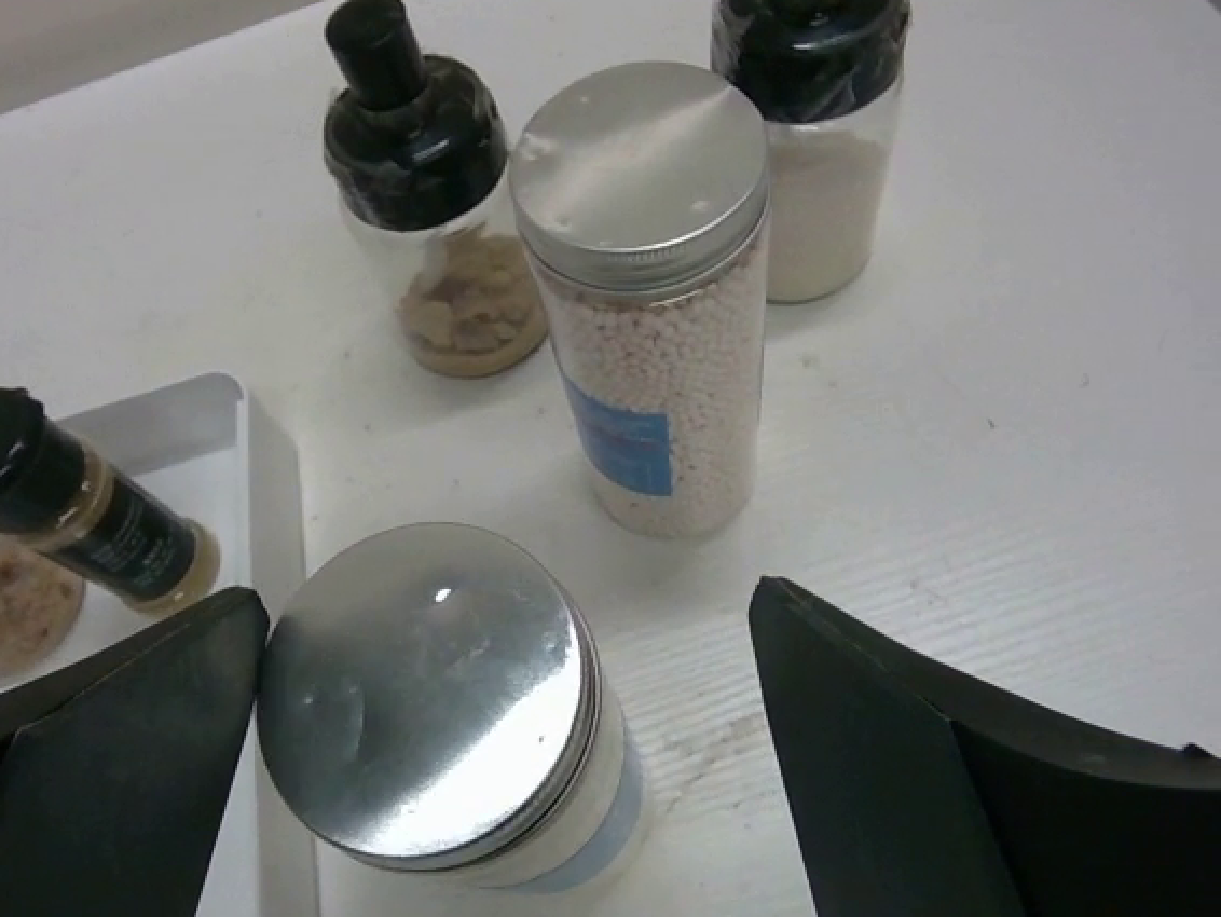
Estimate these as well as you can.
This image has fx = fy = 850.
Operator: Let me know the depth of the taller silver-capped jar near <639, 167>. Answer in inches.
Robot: ~7.1 inches
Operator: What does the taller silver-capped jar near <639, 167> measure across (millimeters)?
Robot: ~53 millimeters
